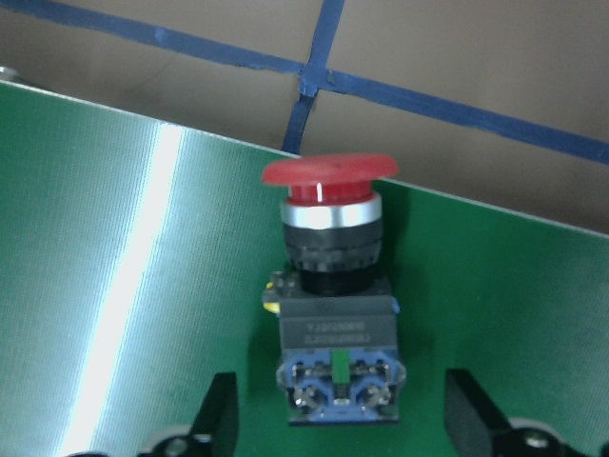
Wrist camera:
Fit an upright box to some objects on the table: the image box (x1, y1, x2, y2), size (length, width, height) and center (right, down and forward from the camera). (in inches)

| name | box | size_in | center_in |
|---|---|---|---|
| red emergency stop button | [263, 153, 399, 206] | [1.6, 0.6, 0.9] | [0.3, -0.6, 5.5] |

